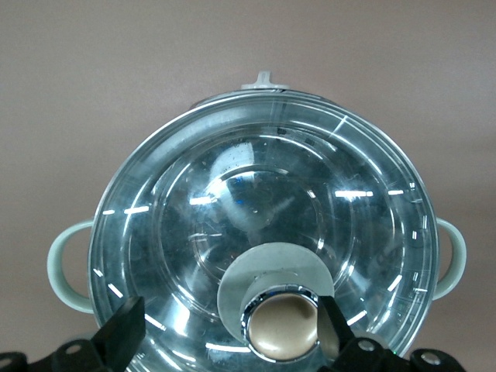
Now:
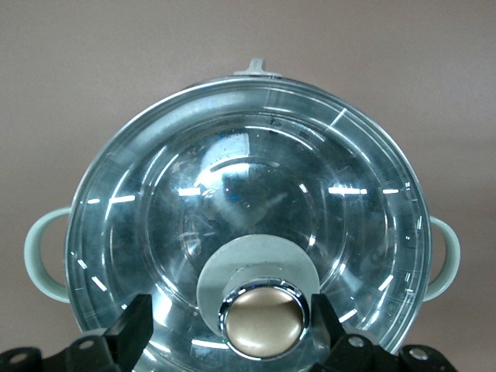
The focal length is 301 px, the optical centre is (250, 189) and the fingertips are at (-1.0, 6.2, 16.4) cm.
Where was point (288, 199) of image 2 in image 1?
[295, 204]
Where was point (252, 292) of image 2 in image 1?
[273, 299]
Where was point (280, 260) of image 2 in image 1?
[295, 266]
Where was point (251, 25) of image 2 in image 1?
[254, 36]
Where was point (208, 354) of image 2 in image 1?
[229, 359]
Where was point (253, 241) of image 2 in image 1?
[269, 249]
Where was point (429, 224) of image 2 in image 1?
[436, 225]
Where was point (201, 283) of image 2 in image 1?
[221, 291]
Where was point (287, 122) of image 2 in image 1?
[292, 130]
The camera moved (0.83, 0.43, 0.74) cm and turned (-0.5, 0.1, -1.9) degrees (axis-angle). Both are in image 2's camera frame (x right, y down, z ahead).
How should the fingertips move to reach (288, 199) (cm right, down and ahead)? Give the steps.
Match in image 1: (295, 204)
Lens distortion: small
Without the rotation = (295, 204) rotated by (0.5, -0.1, 1.9) degrees = (294, 203)
Parallax in x = 294 - 288 = 6 px, too small to triangulate
Estimated depth ≈ 20.3 cm
Right of the camera = (x - centre x) * depth / focal length = (288 - 250) * 20.3 / 301 = 2.6 cm
Down from the camera = (y - centre y) * depth / focal length = (199 - 189) * 20.3 / 301 = 0.7 cm
Offset = (right, down, depth) - fingertips = (2.6, 0.7, 20.3) - (-1.0, 6.2, 16.4) = (3.6, -5.5, 3.9) cm
Would the fingertips close on that exact spot? no
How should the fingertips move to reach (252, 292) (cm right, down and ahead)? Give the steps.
Match in image 1: (273, 299)
Lens distortion: small
Without the rotation = (273, 299) rotated by (0.5, -0.1, 1.9) degrees = (269, 297)
Parallax in x = 269 - 252 = 17 px
Pixels from centre = 269 - 250 = 19 px
Depth = (focal length * move right - pixels from centre * move ahead) / parallax = (301 * 0.83 - 19 * 0.74) / 17 = (249.83 - 14.06) / 17 = 235.77 / 17 = 13.9 cm
Right of the camera = (x - centre x) * depth / focal length = (252 - 250) * 13.9 / 301 = 0.1 cm
Down from the camera = (y - centre y) * depth / focal length = (292 - 189) * 13.9 / 301 = 4.8 cm
Offset = (right, down, depth) - fingertips = (0.1, 4.8, 13.9) - (-1.0, 6.2, 16.4) = (1.1, -1.4, -2.5) cm
Would the fingertips close on that exact spot? maybe
